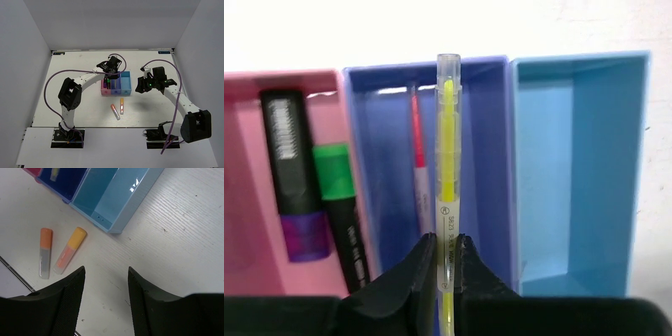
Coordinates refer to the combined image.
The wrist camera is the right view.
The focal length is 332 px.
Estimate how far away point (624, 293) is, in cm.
20.7
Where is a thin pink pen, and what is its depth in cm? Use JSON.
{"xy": [419, 161], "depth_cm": 22.2}
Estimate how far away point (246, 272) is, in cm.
18.2
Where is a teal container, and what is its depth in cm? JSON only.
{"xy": [574, 161], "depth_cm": 24.3}
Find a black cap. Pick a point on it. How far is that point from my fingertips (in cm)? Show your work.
Where the fingertips would meet: at (447, 242), depth: about 14.9 cm
Black cap: at (290, 177), depth: about 19.5 cm
Ahead = object depth - fingertip depth = 19.5 - 14.9 = 4.6 cm
Right of the fingertips: about -9.5 cm
Down from the fingertips: about -3.3 cm
Total distance = sqrt(ahead^2 + right^2 + down^2) = sqrt(4.6^2 + (-9.5)^2 + (-3.3)^2) = 11.1 cm
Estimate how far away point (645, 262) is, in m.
0.293
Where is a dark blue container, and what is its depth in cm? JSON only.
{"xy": [486, 151], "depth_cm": 20.0}
